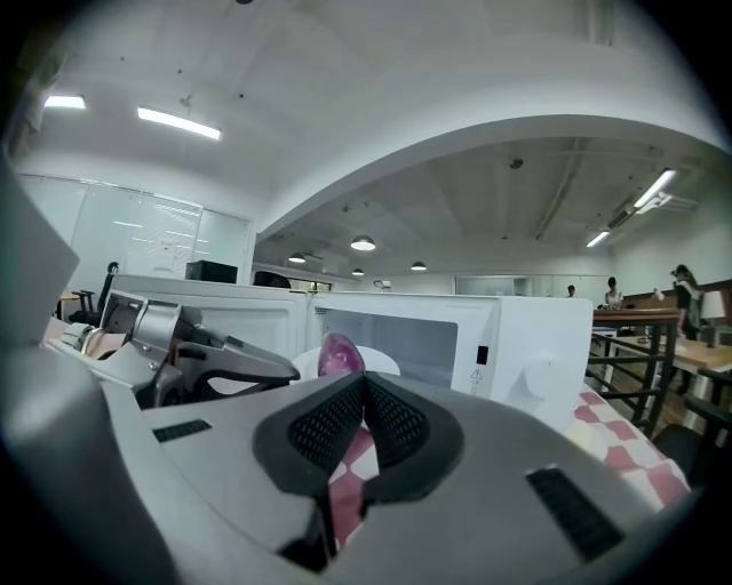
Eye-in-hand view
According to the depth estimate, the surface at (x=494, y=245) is 4.2 m from the camera.
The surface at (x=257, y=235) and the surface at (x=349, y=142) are 2.5 m apart.
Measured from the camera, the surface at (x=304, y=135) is 2.0 m away.
